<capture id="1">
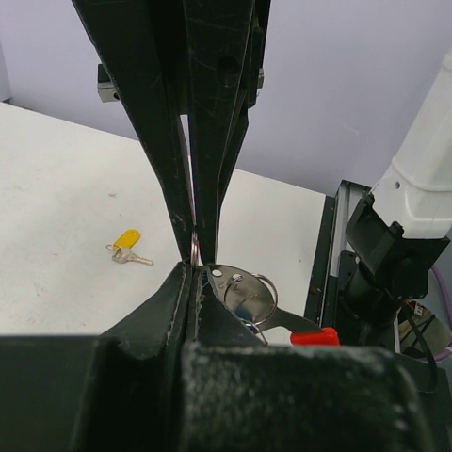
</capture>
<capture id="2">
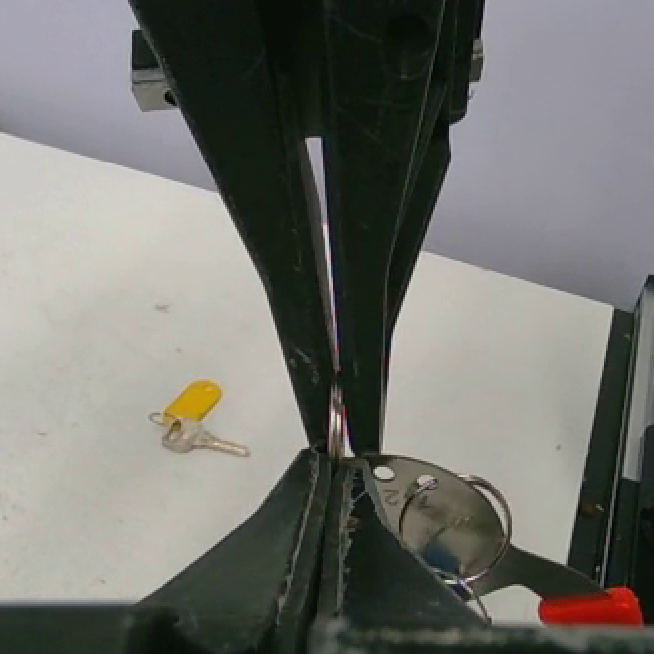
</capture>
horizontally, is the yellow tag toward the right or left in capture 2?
left
